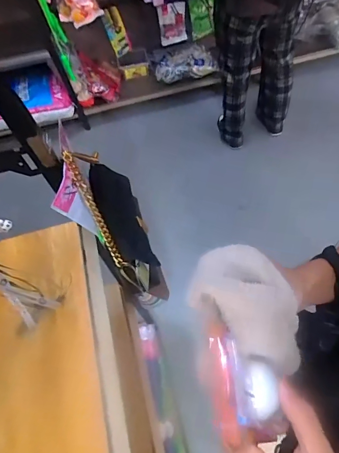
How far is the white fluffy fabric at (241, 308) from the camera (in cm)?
28.2
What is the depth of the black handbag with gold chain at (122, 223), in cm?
71.1
